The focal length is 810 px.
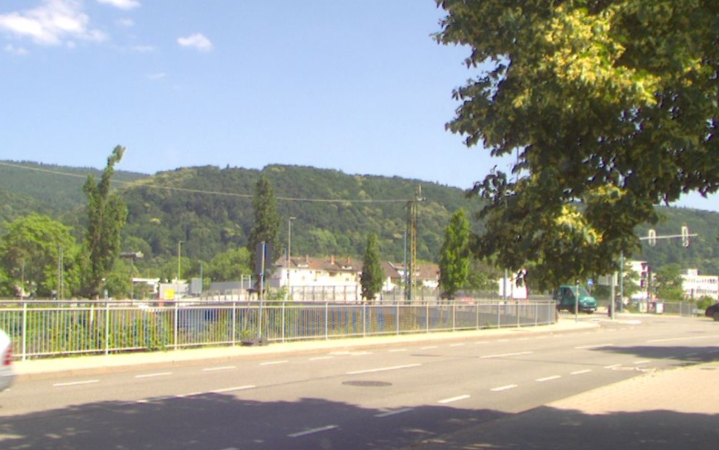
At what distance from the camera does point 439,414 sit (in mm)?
11009

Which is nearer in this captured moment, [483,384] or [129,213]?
[483,384]

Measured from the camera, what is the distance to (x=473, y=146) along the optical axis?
445 centimetres

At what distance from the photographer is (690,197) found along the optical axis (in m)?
5.24

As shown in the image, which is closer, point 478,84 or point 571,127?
point 571,127

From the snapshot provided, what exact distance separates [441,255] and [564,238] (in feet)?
116

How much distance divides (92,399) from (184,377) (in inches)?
152

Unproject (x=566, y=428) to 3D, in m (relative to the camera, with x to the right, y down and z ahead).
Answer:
(2.27, 2.17, 9.20)

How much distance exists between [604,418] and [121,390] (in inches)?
286

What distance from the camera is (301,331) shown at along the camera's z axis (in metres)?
26.6

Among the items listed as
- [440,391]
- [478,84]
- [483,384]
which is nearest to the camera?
[478,84]

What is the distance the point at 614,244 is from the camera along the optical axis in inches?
157

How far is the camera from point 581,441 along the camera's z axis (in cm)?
833

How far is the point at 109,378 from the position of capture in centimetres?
1508

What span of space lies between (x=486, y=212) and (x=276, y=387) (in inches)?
342

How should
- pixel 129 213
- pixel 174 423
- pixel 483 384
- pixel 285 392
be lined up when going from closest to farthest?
pixel 174 423, pixel 285 392, pixel 483 384, pixel 129 213

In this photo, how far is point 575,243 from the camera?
3930 mm

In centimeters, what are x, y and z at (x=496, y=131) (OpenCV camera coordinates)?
(69, -46, 437)

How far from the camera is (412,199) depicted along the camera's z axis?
55416 mm

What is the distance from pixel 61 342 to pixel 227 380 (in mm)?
6410

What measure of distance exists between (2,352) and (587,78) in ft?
29.5

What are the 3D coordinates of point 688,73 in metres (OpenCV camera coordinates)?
(1.44, -0.64, 3.86)
